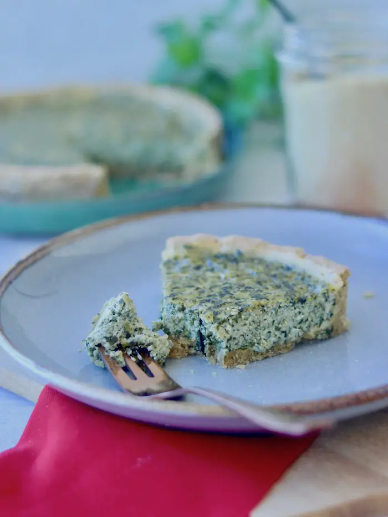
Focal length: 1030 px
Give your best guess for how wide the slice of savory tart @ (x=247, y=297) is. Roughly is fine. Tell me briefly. I'd say 7 centimetres.
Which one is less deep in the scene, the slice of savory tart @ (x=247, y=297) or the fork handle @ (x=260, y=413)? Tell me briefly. Pretty sure it's the fork handle.
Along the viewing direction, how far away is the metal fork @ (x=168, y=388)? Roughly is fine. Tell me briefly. About 52 centimetres from the camera.
